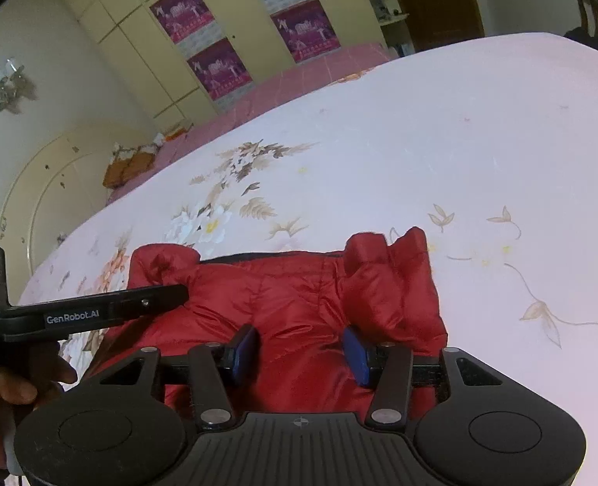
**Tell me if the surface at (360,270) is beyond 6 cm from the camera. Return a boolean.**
true

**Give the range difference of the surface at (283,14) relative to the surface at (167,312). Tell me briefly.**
About 147.1 cm.

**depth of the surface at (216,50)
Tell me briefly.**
It's about 186.9 cm away.

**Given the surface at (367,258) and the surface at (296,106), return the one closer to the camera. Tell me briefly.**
That would be the surface at (367,258).

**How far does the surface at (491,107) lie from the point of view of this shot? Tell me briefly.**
Approximately 24.2 cm.

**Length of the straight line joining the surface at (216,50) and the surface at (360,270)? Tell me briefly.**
241.1 cm

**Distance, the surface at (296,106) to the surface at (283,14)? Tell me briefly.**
Roughly 193.0 cm in a straight line.

